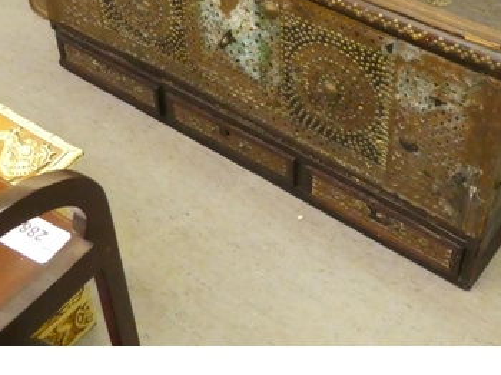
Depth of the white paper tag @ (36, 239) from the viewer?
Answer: Approximately 1.56 m
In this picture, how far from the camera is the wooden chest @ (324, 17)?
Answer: Approximately 1.77 m
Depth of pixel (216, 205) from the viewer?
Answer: Approximately 2.03 m
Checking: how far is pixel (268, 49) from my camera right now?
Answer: Approximately 1.89 m
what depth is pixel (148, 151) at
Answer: Approximately 2.13 m
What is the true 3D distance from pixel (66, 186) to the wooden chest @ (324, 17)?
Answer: Approximately 0.53 m
